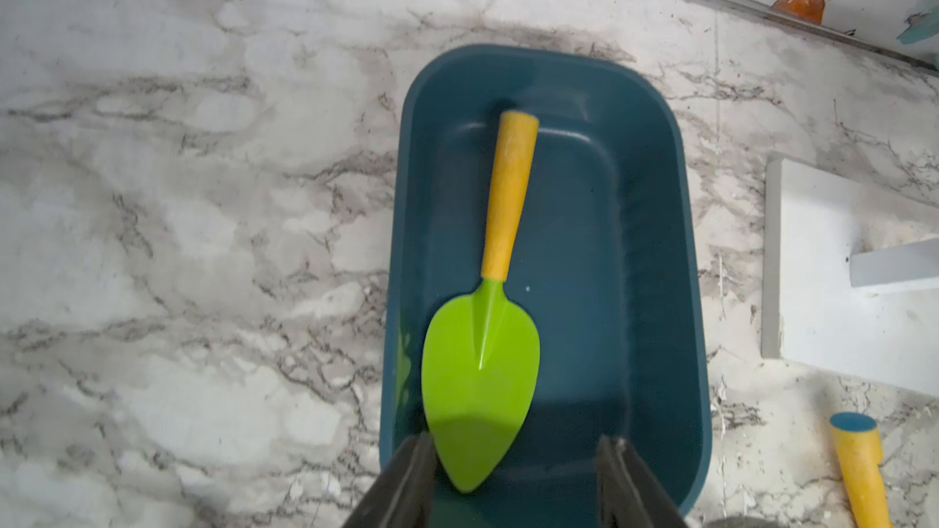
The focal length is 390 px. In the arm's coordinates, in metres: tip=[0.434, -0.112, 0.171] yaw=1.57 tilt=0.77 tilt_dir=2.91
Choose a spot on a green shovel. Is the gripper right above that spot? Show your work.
Green shovel: at (480, 364)
Going straight down, the gripper lands at: (460, 397)
Gap right in the image ≈ 0.012 m
Gap up in the image ≈ 0.017 m
Image right, in the arm's axes = (cos(yaw), sin(yaw)) = (cos(1.57), sin(1.57)) = (0.001, 1.000)
Image up, in the arm's axes = (-sin(yaw), cos(yaw)) = (-1.000, 0.001)
Move = gap right * image right + gap up * image up = 0.012 * (0.001, 1.000) + 0.017 * (-1.000, 0.001) = (-0.017, 0.012) m
New position = tip + move = (0.434, -0.112) + (-0.017, 0.012) = (0.417, -0.100) m
Length of the move = sqrt((-0.017)^2 + 0.012^2) = 0.021 m
Lined up (within 0.02 m)? 0.021 >= 0.02, so no
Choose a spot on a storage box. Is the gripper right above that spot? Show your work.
Storage box: at (615, 274)
Going straight down, the gripper lands at: (460, 397)
Gap right in the image ≈ 0.107 m
Gap up in the image ≈ 0.074 m
Image right, in the arm's axes = (cos(yaw), sin(yaw)) = (cos(1.57), sin(1.57)) = (0.001, 1.000)
Image up, in the arm's axes = (-sin(yaw), cos(yaw)) = (-1.000, 0.001)
Move = gap right * image right + gap up * image up = 0.107 * (0.001, 1.000) + 0.074 * (-1.000, 0.001) = (-0.074, 0.107) m
New position = tip + move = (0.434, -0.112) + (-0.074, 0.107) = (0.360, -0.005) m
Length of the move = sqrt((-0.074)^2 + 0.107^2) = 0.130 m
Lined up (within 0.02 m)? 0.130 >= 0.02, so no
